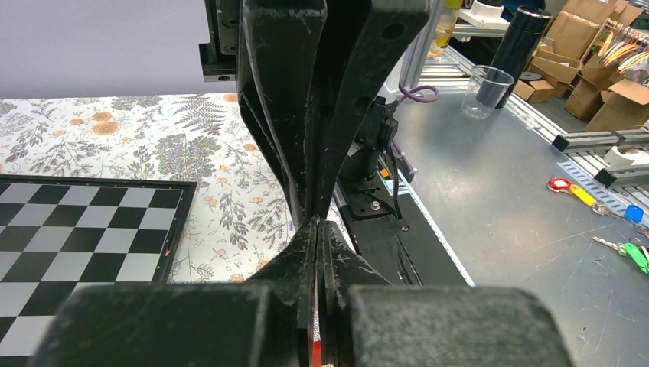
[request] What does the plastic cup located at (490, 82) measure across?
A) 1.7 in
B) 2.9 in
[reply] B)
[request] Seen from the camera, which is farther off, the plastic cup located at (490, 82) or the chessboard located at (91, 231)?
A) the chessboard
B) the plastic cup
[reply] B)
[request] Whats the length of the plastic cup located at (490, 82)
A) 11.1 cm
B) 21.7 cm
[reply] A)
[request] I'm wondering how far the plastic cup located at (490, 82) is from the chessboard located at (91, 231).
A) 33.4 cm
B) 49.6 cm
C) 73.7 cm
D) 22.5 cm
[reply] C)
